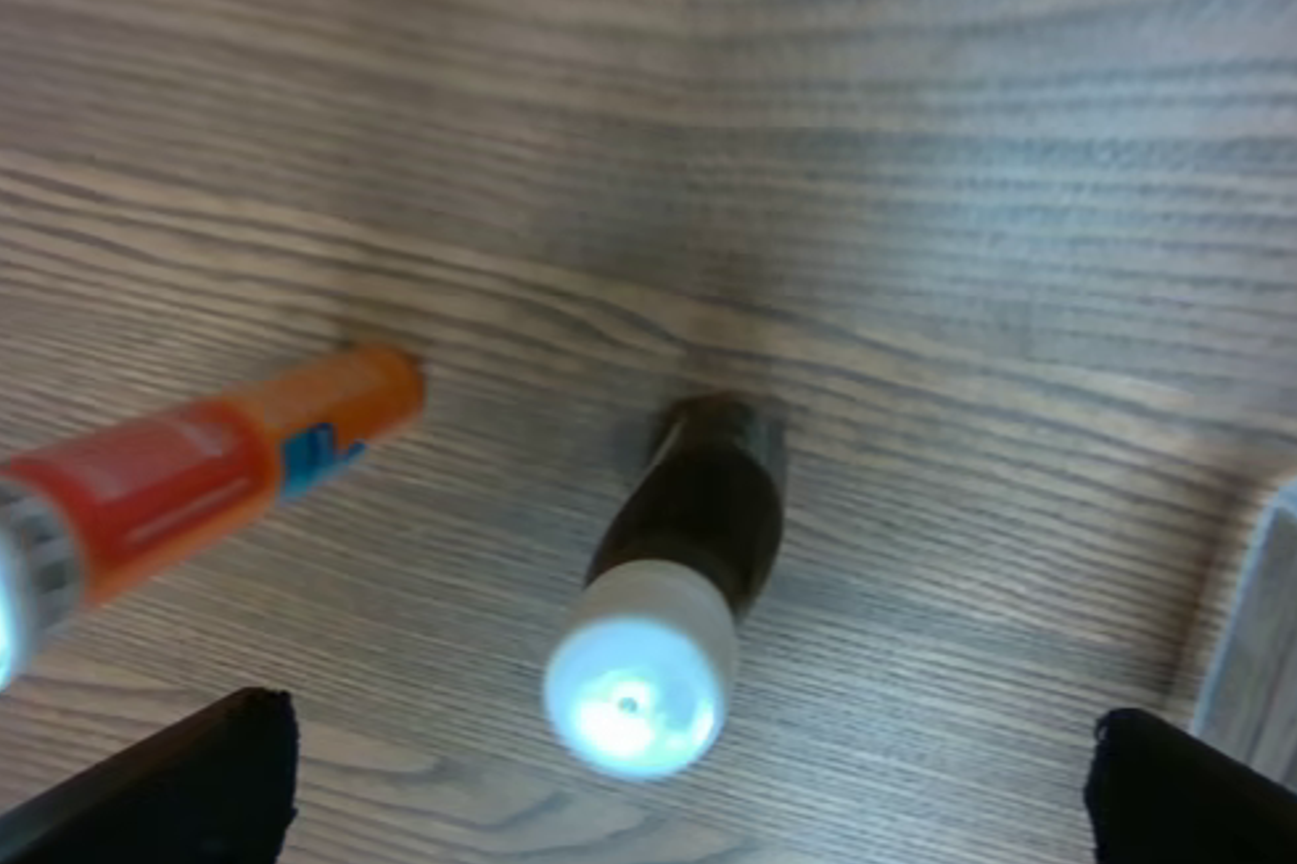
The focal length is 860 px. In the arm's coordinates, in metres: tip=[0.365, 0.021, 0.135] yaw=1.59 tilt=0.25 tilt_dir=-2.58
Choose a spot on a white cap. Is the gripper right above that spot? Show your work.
White cap: at (643, 659)
Spot straight below the gripper: (719, 581)
Gap right in the image: about -0.010 m
Gap up in the image: about -0.008 m
Image right, in the arm's axes = (cos(yaw), sin(yaw)) = (cos(1.59), sin(1.59)) = (-0.019, 1.000)
Image up, in the arm's axes = (-sin(yaw), cos(yaw)) = (-1.000, -0.019)
Move = gap right * image right + gap up * image up = -0.010 * (-0.019, 1.000) + (-0.008) * (-1.000, -0.019) = (0.008, -0.010) m
Target = tip + move = (0.365, 0.021) + (0.008, -0.010) = (0.373, 0.011) m
Length of the move = sqrt(0.008^2 + (-0.010)^2) = 0.013 m
Lined up (within 0.02 m)? 0.013 < 0.02, so yes
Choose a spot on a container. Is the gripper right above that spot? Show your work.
Container: at (3, 548)
Spot straight below the gripper: (719, 581)
Gap right in the image: about -0.093 m
Gap up in the image: about 0.013 m
Image right, in the arm's axes = (cos(yaw), sin(yaw)) = (cos(1.59), sin(1.59)) = (-0.019, 1.000)
Image up, in the arm's axes = (-sin(yaw), cos(yaw)) = (-1.000, -0.019)
Move = gap right * image right + gap up * image up = -0.093 * (-0.019, 1.000) + 0.013 * (-1.000, -0.019) = (-0.011, -0.093) m
Target = tip + move = (0.365, 0.021) + (-0.011, -0.093) = (0.354, -0.072) m
Length of the move = sqrt((-0.011)^2 + (-0.093)^2) = 0.094 m
Lined up (within 0.02 m)? 0.094 >= 0.02, so no
